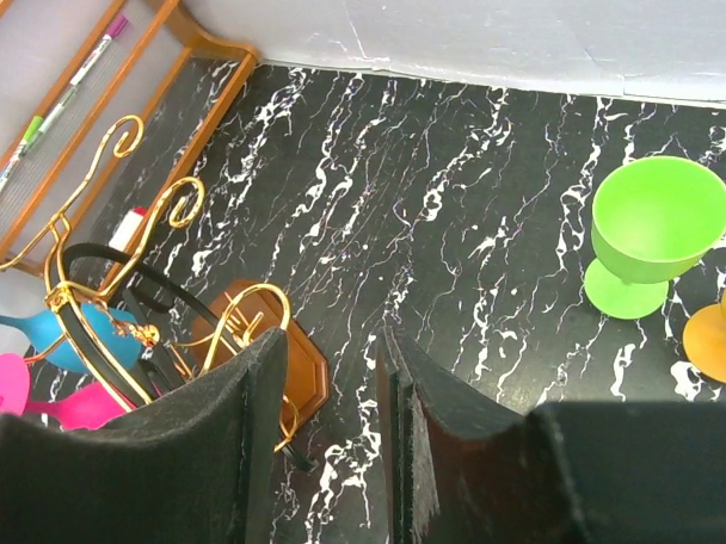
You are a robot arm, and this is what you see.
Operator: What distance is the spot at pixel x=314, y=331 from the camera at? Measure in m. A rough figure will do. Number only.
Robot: 0.58
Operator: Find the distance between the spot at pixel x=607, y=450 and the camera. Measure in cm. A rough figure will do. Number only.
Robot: 3
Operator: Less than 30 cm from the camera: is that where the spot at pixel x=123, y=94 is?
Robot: no
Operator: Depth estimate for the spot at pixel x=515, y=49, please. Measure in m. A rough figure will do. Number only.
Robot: 0.57
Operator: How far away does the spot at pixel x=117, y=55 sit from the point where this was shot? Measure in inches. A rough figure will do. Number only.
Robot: 28
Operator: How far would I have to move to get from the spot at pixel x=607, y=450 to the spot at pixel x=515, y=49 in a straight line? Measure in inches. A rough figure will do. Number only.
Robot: 25
